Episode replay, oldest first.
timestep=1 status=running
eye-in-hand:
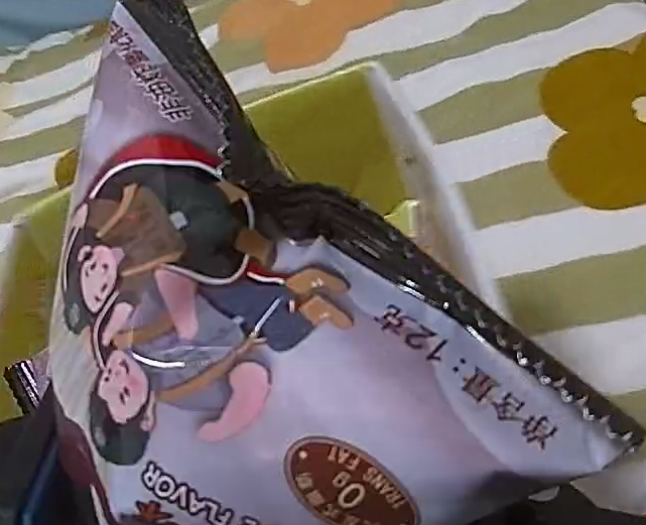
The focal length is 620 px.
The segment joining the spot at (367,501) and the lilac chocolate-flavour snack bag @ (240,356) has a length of 2.3cm.
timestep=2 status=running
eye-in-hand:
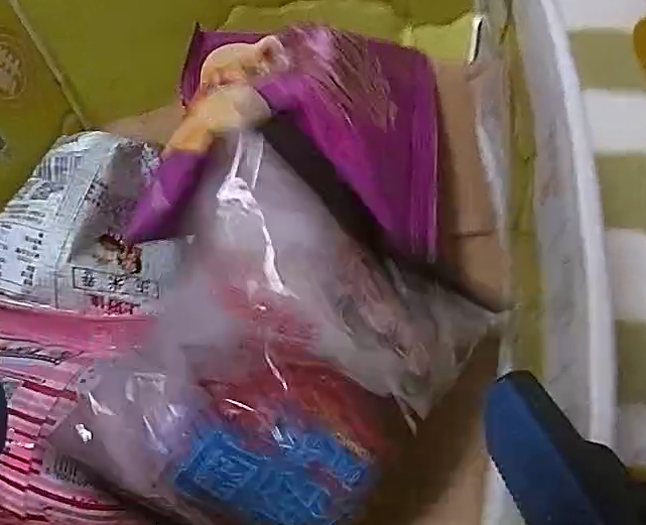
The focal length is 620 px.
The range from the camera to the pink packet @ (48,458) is 17.2cm.
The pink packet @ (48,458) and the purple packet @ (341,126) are 13.8cm apart.
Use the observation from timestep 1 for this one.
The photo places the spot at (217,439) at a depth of 7.1cm.
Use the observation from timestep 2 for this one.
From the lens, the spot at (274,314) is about 15.7cm away.
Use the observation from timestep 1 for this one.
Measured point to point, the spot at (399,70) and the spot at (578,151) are 28.4cm apart.
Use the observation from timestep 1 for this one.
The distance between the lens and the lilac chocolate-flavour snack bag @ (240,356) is 7.4cm.
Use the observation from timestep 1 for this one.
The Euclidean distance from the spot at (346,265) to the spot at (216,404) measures 2.3cm.
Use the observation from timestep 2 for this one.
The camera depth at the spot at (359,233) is 17.4cm.
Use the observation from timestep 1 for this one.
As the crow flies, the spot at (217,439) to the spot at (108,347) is 2.2cm.
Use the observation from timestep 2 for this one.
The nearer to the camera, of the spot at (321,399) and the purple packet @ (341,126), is the spot at (321,399).
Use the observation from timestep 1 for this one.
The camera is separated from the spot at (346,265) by 7.7cm.
